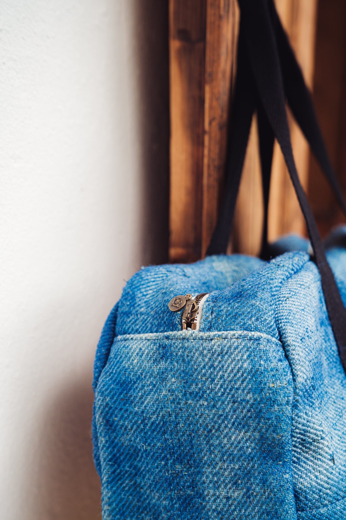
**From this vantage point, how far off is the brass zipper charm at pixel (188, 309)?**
Around 41.5cm.

